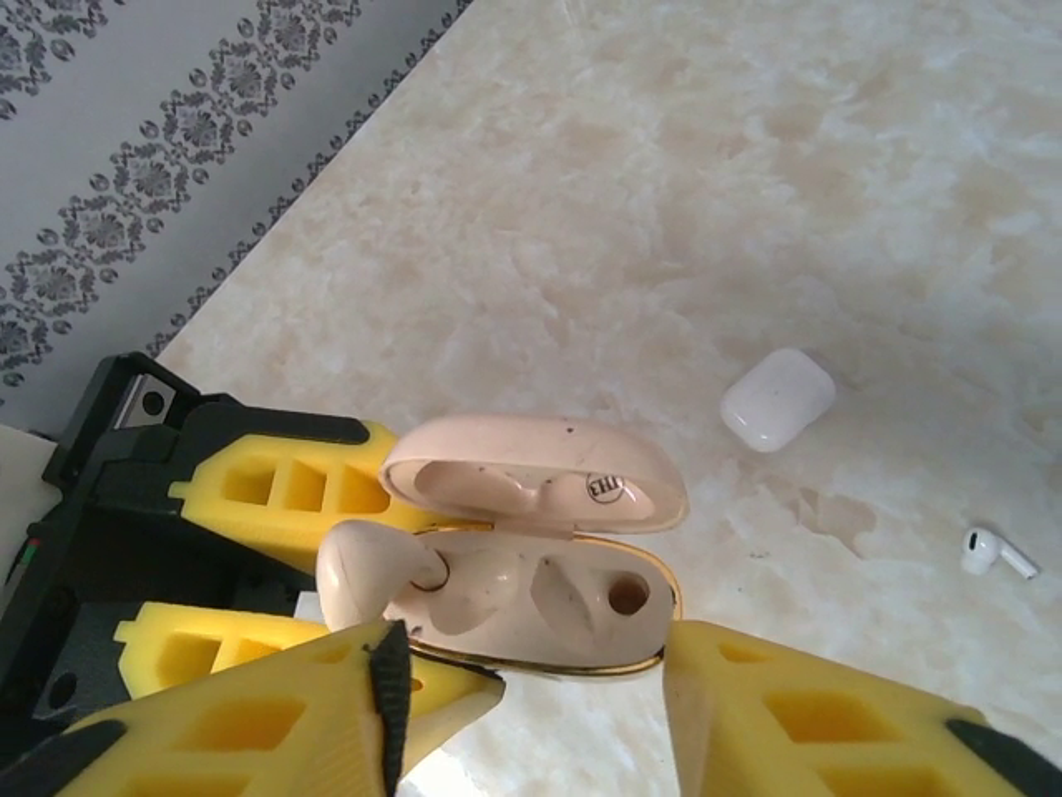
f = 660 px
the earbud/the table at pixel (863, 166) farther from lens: The table.
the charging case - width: 59 mm.
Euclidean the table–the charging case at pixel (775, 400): 182 mm.
